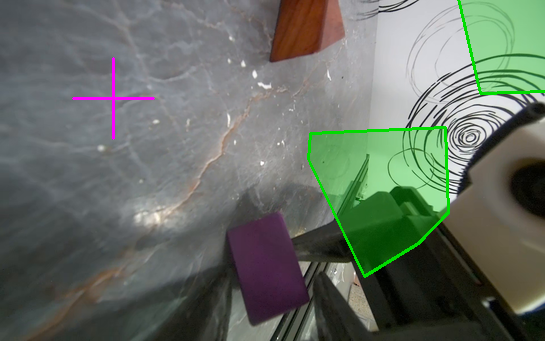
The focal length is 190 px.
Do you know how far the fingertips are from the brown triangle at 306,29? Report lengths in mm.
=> 122 mm.
